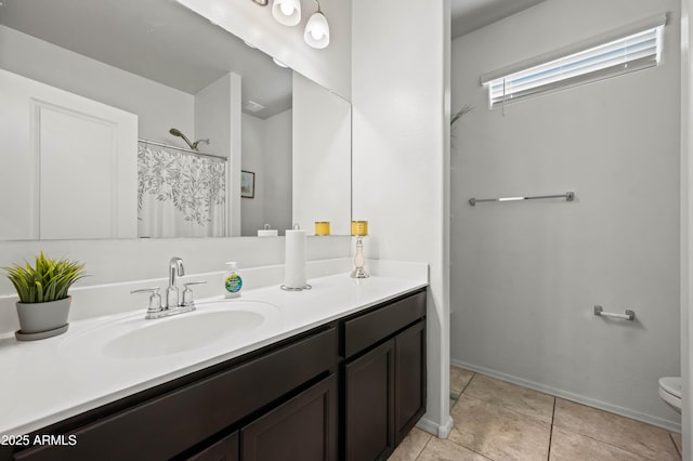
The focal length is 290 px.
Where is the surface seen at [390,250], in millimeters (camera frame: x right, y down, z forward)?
(270, 123, 1798)

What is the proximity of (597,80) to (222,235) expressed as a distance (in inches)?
95.3

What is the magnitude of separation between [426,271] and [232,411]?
1209mm

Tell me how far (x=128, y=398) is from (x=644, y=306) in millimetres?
2454

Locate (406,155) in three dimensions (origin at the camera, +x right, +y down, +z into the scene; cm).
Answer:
(36, -45, 173)

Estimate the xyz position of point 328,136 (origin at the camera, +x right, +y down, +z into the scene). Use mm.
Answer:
(-114, -600, 1867)

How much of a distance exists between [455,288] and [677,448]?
138 cm

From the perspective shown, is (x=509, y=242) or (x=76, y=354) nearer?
(x=76, y=354)

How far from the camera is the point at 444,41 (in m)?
1.62

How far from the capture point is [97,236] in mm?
971

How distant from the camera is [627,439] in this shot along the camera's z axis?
1556 mm

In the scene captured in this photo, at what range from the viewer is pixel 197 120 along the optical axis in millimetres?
1197

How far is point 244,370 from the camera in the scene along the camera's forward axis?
72 centimetres

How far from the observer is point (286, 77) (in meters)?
1.58

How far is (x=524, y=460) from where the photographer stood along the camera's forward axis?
1409 millimetres

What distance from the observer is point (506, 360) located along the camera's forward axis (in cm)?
219

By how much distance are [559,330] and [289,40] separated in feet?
8.18

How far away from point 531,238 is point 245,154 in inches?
78.5

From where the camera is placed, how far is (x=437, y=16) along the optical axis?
5.28 feet

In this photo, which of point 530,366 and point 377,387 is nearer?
point 377,387

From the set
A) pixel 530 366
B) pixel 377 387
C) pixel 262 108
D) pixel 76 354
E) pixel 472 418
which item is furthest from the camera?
pixel 530 366

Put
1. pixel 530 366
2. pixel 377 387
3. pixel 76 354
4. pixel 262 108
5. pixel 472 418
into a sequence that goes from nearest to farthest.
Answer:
1. pixel 76 354
2. pixel 377 387
3. pixel 262 108
4. pixel 472 418
5. pixel 530 366

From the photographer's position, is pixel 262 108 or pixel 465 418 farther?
pixel 465 418
